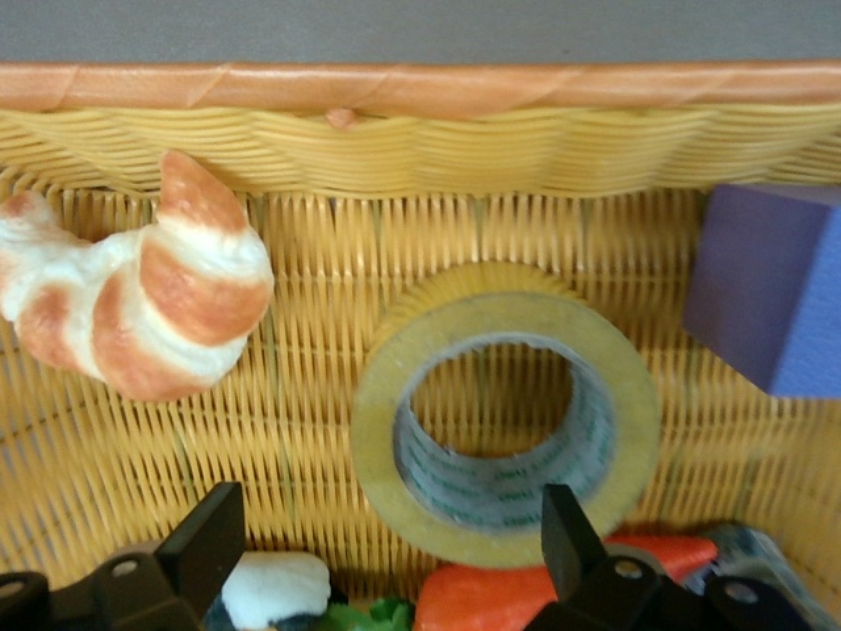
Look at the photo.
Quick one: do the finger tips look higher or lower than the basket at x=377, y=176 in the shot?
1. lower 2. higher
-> 1
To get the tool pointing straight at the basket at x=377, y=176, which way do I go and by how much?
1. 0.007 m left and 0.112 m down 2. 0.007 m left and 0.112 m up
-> 2
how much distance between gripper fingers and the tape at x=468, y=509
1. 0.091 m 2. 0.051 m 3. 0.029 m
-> 2
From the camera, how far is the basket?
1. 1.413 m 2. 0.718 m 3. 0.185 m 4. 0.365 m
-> 3
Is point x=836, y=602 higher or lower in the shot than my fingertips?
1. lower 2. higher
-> 1
